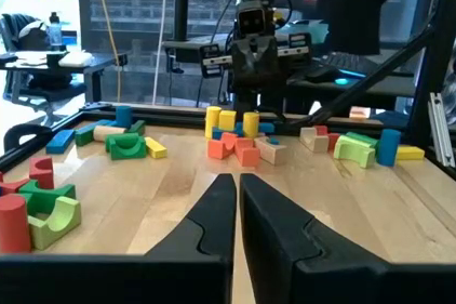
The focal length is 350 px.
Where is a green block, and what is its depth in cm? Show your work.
Location: (122, 153)
Endpoints: (110, 151), (145, 146)
Size in pixels = sqrt((145 - 110)**2 + (151 - 146)**2) = 35 px
True size ~ 6.0 cm
Depth = focal length * true size / size in pixels = 350 * 6.0 / 35 = 60.0 cm
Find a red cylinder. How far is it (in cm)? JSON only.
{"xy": [10, 203], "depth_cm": 33.8}
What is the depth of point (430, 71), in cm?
66.6
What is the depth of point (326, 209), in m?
0.46
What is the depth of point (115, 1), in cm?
332.4
